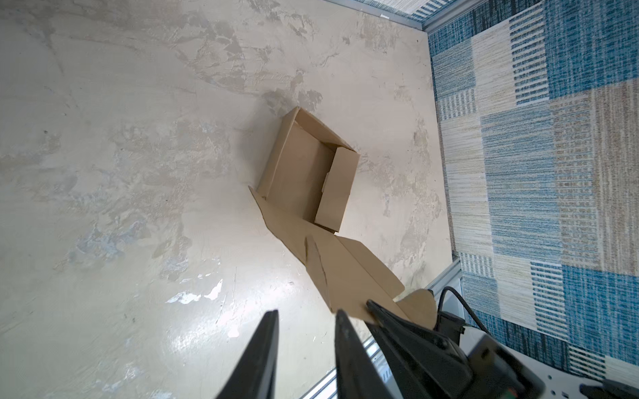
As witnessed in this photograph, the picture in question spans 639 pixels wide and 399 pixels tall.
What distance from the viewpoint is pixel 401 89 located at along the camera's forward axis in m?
0.631

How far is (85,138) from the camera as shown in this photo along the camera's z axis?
9.69 inches

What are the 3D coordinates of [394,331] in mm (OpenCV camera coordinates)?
(59, 99, 189)

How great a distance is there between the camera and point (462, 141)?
756 mm

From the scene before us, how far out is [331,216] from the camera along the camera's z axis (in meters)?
0.429

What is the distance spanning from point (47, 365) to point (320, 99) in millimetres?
518

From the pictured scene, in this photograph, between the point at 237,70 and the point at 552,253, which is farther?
the point at 552,253

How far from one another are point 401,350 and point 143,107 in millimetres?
382

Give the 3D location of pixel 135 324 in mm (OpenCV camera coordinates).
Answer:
(-235, 149, 278)

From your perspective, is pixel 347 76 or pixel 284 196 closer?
pixel 284 196

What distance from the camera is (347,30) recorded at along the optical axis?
505 millimetres

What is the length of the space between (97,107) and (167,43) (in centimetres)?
12.1

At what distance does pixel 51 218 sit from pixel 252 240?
23.4 centimetres

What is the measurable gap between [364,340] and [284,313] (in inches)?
9.35

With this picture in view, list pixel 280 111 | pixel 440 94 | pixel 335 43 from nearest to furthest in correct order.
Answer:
pixel 280 111, pixel 335 43, pixel 440 94

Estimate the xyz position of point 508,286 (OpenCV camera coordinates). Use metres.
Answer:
(0.587, 0.253, 0.757)

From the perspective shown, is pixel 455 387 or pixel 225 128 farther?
pixel 225 128

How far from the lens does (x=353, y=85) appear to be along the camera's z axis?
0.516 metres

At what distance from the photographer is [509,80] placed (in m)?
0.640

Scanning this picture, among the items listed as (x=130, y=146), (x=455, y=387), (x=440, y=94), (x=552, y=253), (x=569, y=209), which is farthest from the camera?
(x=440, y=94)

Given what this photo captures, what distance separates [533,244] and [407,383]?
2.433 feet

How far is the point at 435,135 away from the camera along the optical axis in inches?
29.42

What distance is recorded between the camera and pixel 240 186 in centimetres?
35.8
